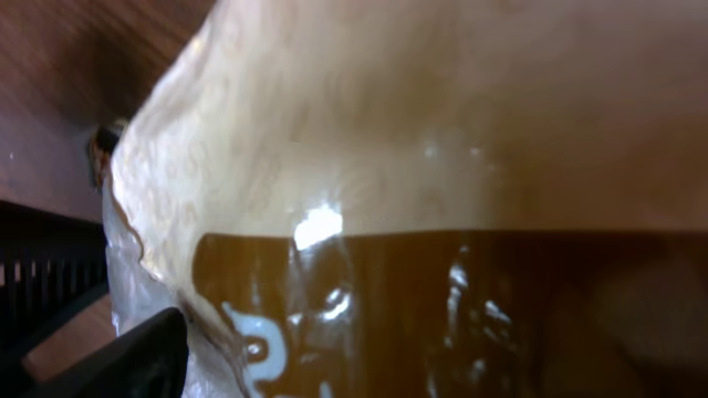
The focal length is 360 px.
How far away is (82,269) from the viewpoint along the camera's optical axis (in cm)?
14.9

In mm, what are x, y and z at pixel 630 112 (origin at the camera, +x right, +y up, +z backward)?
(62, 19, -79)

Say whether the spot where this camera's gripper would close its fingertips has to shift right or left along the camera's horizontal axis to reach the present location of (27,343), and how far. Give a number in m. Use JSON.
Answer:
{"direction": "left", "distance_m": 0.123}

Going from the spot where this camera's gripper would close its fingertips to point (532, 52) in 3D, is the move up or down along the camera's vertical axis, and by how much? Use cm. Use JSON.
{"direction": "up", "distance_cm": 7.0}

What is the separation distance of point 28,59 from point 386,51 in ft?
0.73

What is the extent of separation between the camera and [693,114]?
2.90 inches

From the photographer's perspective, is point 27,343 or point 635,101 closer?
point 635,101

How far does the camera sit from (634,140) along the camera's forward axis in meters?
0.08

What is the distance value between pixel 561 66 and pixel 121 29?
17.2cm

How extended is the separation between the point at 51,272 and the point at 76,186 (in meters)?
0.09

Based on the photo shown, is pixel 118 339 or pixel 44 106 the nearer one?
pixel 118 339

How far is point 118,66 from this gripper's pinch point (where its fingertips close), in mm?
157

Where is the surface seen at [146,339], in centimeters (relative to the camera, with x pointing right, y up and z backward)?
(-4.2, -2.9, -7.3)

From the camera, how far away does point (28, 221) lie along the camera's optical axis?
0.13 metres

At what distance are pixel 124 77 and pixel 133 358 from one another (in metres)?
0.14

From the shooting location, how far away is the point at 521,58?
0.09 meters

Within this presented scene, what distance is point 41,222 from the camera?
0.13 meters

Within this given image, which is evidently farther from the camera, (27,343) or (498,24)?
(27,343)

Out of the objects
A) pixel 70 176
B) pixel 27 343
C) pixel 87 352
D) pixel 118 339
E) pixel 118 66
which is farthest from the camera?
pixel 87 352

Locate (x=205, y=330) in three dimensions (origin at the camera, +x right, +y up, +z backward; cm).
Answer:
(-4.6, -4.1, -11.2)

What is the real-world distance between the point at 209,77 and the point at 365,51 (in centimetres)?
5.9

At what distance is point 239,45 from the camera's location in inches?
4.75

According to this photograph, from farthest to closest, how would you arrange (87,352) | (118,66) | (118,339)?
(87,352), (118,66), (118,339)

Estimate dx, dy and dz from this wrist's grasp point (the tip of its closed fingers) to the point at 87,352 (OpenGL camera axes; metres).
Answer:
(-0.188, -0.076, -0.159)

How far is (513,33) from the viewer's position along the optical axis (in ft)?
0.28

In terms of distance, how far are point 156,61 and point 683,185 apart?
0.18 meters

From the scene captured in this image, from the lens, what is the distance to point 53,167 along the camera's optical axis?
0.710 feet
